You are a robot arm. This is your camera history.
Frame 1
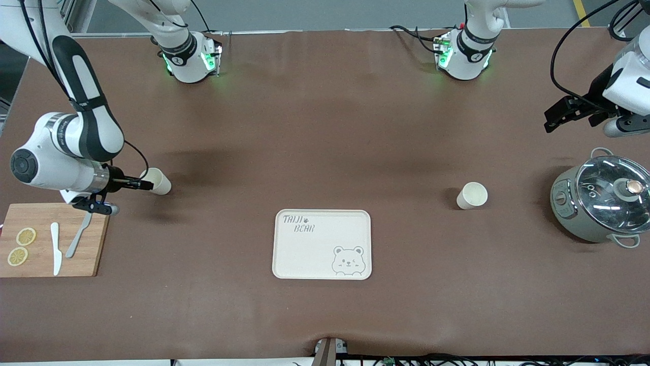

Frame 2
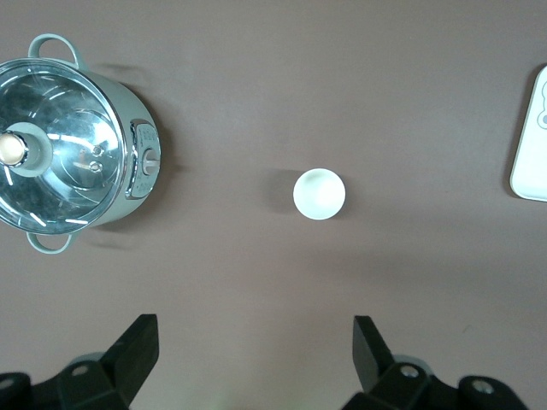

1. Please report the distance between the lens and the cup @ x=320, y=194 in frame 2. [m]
~0.499 m
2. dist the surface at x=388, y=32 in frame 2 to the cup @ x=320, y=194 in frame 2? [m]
~0.288 m
